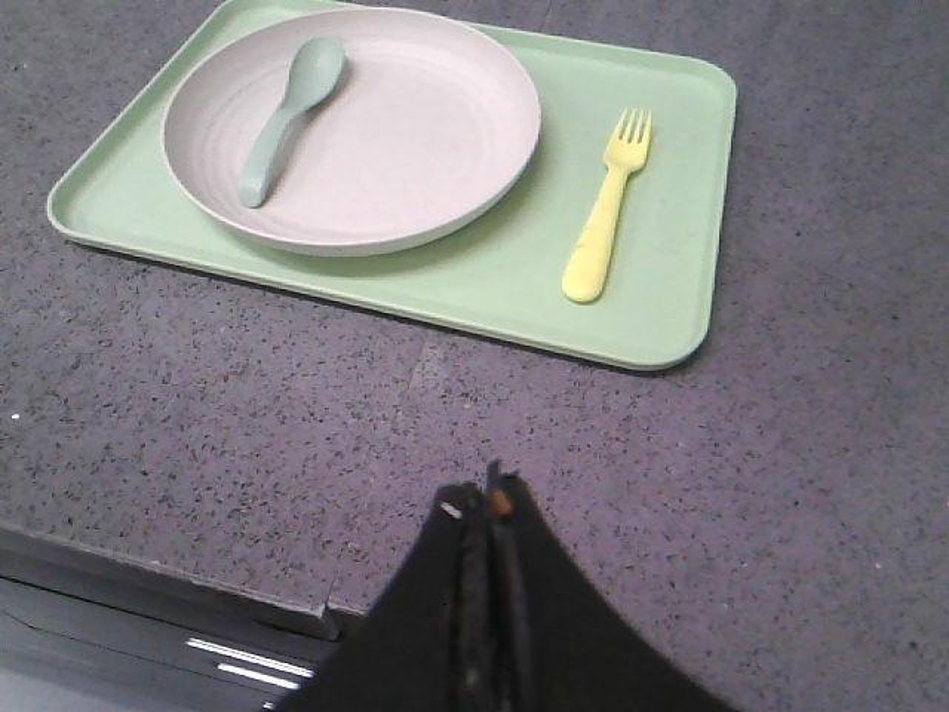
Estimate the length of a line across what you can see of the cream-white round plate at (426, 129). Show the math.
Actual size ~ 21.9 cm
Edges: (162, 132), (539, 132)
Apparent size = 539 - 162 = 377 px
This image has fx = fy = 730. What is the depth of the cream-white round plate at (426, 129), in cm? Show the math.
Distance = focal length * actual size / apparent size = 730 * 21.9 / 377 = 42.4 cm
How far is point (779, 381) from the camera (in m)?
0.358
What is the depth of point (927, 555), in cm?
30.8
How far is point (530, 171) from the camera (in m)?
0.448
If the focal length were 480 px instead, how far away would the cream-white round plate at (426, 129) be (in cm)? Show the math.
Distance = focal length * actual size / apparent size = 480 * 21.9 / 377 = 27.9 cm
